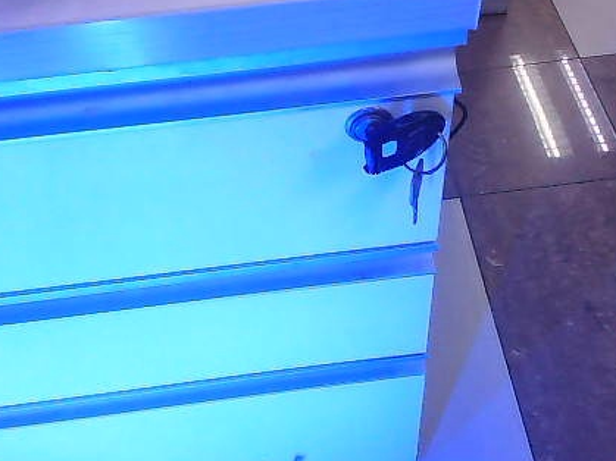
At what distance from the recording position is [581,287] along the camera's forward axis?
1026mm

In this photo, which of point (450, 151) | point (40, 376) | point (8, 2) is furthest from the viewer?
point (450, 151)

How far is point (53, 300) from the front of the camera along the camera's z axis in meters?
0.44

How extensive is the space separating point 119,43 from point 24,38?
0.116 ft

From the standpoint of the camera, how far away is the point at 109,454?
0.68 meters

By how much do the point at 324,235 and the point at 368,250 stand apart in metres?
0.04

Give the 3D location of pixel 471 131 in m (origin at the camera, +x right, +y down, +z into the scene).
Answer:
(0.306, -0.186, 1.234)

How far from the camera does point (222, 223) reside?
0.38 m

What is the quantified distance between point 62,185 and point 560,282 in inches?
34.23

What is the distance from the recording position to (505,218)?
1.11 meters

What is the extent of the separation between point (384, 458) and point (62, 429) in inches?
14.34

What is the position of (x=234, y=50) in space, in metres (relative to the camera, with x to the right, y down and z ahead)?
(-0.030, -0.074, 0.276)

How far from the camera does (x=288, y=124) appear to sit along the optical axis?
32.0 centimetres

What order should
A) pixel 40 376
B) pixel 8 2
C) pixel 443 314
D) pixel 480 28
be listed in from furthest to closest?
pixel 480 28 > pixel 443 314 > pixel 40 376 > pixel 8 2

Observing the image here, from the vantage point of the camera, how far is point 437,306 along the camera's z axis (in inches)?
40.64

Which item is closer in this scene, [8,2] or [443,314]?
[8,2]

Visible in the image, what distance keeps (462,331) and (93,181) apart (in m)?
0.76

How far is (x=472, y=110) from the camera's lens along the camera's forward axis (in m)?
1.26

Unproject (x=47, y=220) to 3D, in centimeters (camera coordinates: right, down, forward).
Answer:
(-14.0, -0.5, 37.0)

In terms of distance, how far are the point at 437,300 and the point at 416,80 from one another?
2.516 ft

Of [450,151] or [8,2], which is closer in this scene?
[8,2]

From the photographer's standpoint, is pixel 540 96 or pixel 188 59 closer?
pixel 188 59

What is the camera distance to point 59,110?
0.995ft
